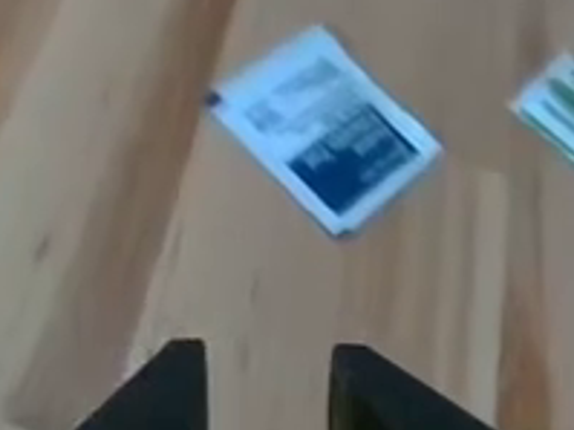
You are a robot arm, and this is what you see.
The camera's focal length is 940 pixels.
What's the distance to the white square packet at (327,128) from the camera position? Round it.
10 inches
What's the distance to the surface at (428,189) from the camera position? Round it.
10 inches
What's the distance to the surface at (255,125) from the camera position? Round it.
10 inches
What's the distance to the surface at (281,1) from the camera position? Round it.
11 inches
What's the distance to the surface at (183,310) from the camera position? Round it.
8 inches
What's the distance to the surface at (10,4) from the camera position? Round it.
9 inches
